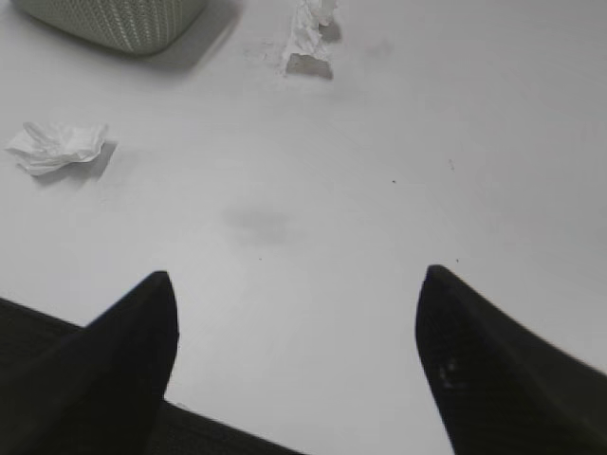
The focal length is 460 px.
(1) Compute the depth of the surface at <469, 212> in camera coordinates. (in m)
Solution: 0.363
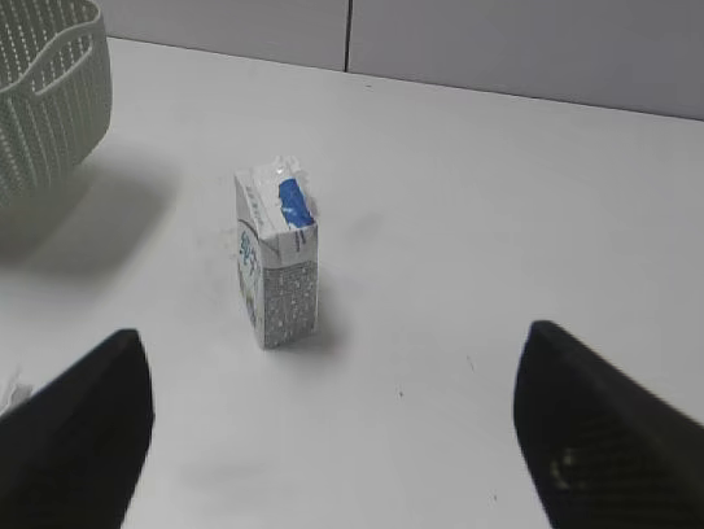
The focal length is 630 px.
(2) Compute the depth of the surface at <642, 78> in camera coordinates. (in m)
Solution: 0.610
